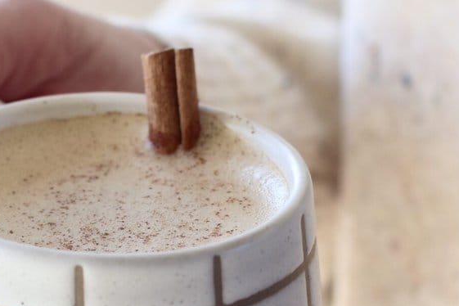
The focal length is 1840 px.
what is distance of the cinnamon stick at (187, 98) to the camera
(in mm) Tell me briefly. The cinnamon stick at (187, 98) is at a depth of 437 mm.
